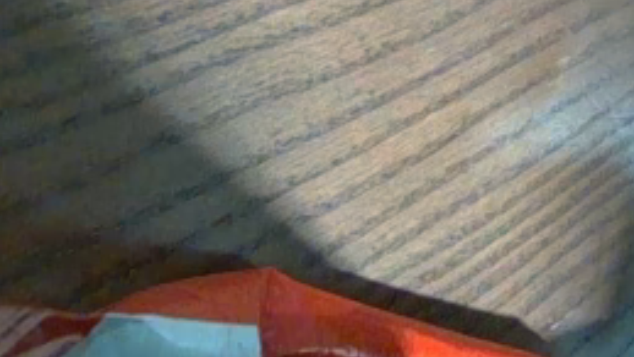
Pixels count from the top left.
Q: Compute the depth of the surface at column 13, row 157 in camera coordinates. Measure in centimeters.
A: Roughly 7.4 cm.
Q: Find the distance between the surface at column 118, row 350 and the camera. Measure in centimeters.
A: The depth is 7.7 cm.
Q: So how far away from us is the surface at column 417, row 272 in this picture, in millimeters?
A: 111 mm or so.
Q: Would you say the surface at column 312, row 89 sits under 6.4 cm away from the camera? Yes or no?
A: no
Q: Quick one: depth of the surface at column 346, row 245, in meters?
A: It's about 0.102 m away.
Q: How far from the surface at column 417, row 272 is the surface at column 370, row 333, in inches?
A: Close to 0.7 in.
